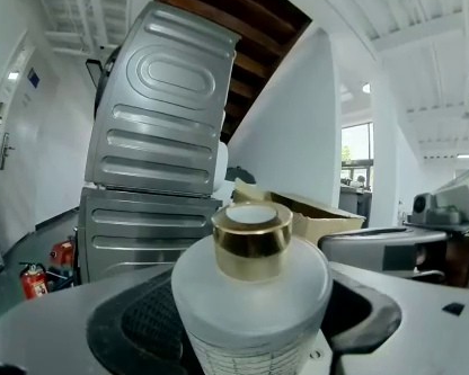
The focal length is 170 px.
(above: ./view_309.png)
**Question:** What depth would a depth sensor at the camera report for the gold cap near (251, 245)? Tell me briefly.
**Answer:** Its depth is about 0.06 meters.

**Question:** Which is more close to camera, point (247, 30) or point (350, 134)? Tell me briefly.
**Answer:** That's point (247, 30).

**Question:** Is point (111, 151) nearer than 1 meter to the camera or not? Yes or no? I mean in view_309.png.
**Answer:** yes

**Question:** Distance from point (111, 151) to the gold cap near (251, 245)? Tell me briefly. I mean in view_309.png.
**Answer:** That's roughly 0.62 meters.

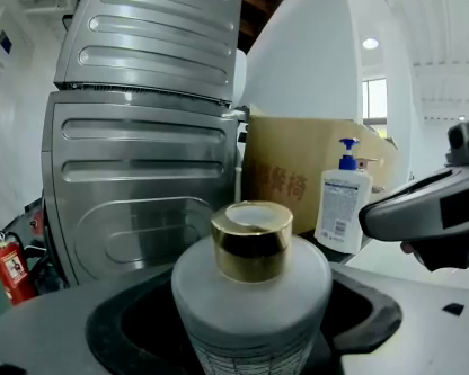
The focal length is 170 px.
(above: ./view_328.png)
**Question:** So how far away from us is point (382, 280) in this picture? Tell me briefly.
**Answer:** 0.07 meters or so.

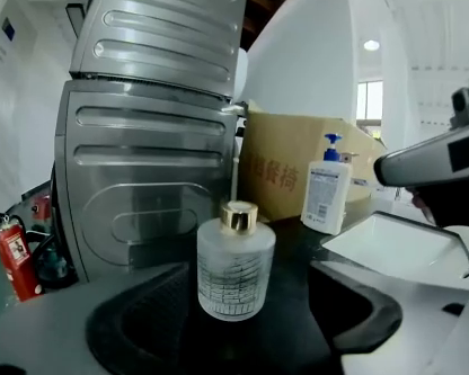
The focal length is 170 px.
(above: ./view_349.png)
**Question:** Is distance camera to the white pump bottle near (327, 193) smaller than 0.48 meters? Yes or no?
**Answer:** yes

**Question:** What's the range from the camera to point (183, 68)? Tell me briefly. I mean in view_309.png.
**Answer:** 0.58 meters, roughly.

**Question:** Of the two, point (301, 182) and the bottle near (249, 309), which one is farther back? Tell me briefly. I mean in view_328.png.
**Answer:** I think point (301, 182).

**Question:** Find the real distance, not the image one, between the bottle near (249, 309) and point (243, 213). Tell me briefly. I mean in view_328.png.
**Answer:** Roughly 0.04 meters.

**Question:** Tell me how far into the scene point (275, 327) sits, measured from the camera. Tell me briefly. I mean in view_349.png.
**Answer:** 0.13 meters, roughly.

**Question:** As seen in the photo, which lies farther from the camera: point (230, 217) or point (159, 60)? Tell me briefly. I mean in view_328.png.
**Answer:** My answer is point (159, 60).

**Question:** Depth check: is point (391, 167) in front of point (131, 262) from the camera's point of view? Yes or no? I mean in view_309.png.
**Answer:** no

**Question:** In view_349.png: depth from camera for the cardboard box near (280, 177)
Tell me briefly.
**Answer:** Approximately 0.63 meters.

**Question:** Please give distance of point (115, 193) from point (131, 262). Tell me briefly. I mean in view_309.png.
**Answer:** They're about 0.26 meters apart.

